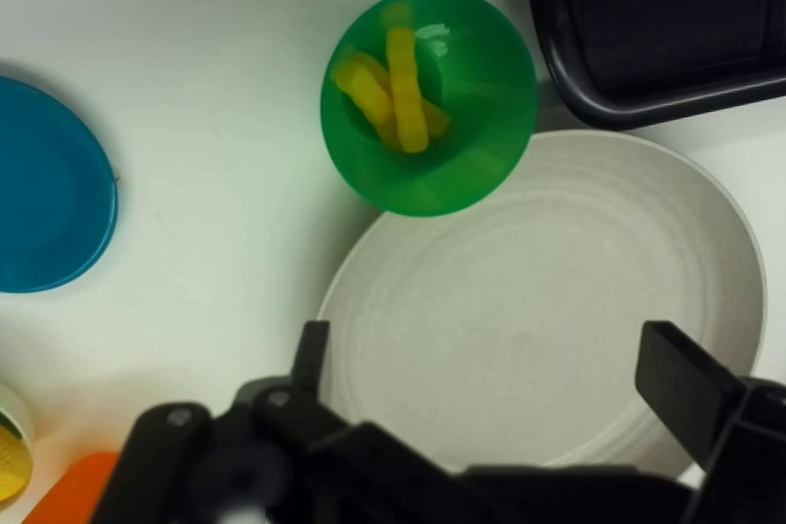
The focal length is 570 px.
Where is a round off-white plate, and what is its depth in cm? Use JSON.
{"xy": [491, 299], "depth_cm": 31.4}
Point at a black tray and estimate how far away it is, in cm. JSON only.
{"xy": [664, 53], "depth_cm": 27.8}
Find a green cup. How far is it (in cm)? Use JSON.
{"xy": [474, 57], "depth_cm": 22.7}
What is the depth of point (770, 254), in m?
0.335
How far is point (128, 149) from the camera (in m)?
0.262
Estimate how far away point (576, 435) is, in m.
0.356
